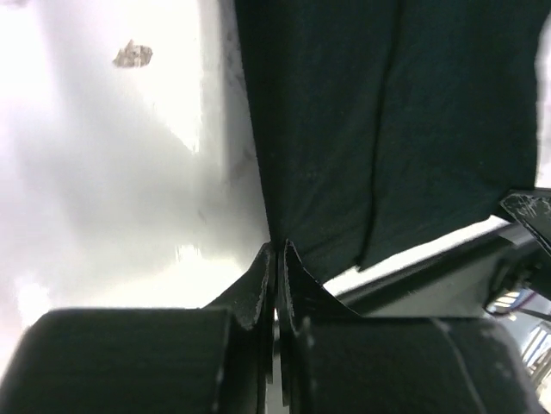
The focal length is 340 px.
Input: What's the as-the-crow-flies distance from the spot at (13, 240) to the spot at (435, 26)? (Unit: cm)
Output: Roughly 18.2 cm.
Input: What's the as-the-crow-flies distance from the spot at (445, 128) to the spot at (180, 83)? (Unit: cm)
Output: Roughly 14.4 cm.
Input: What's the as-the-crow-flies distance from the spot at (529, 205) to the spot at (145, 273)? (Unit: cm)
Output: Roughly 23.6 cm.
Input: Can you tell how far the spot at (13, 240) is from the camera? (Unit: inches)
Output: Depth: 4.0 in.
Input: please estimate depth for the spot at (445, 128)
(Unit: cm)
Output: About 18.4 cm from the camera.
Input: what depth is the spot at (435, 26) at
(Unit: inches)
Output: Estimated at 5.9 in.
